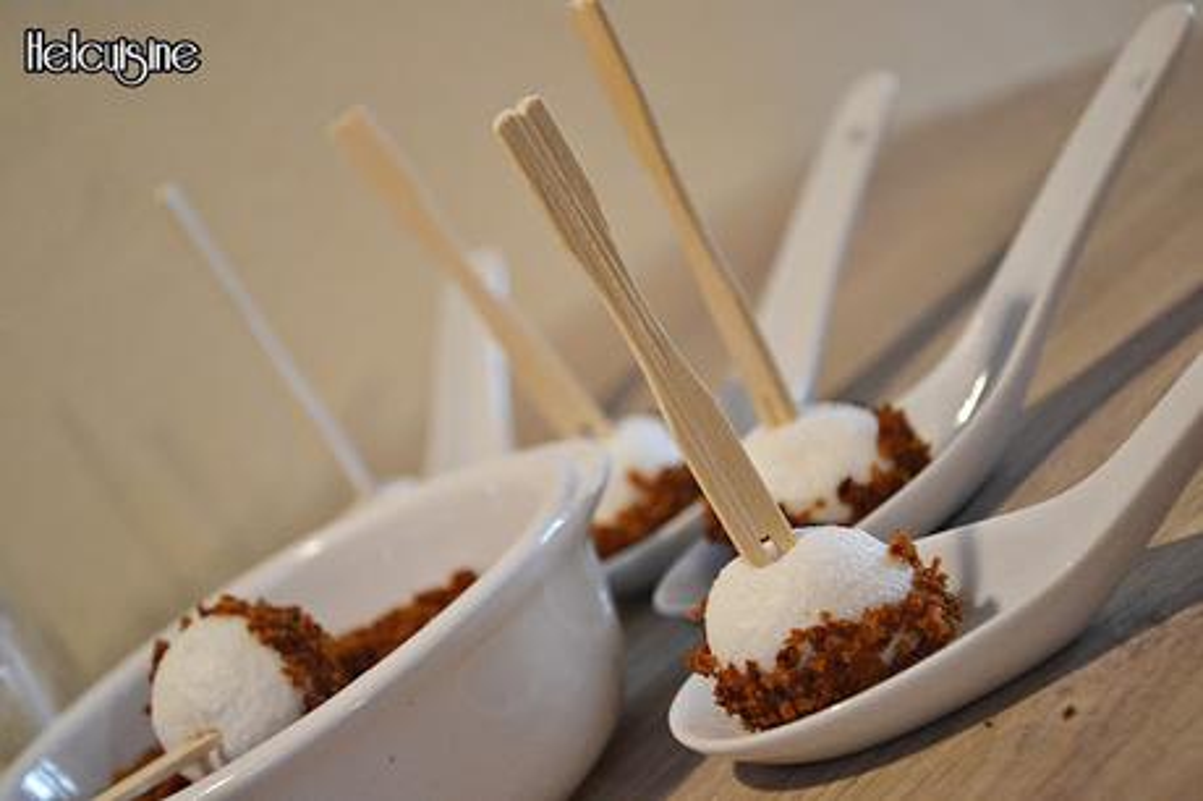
What's the distance from my viewpoint to the wooden skewer stick located at (647, 333) in inches? Just the number. 13.1
Can you tell how much farther the camera is from point (1060, 202) than from the white cheese ball located at (798, 592) in inches? Just the number. 3.4
What is the depth value of point (1159, 660) in inches? Just the number. 12.3
How far from the camera would you say point (1089, 174) is in inches? Just the number. 16.4
Estimate the distance between the camera and point (540, 668). Answer in inches. Just the number. 14.3
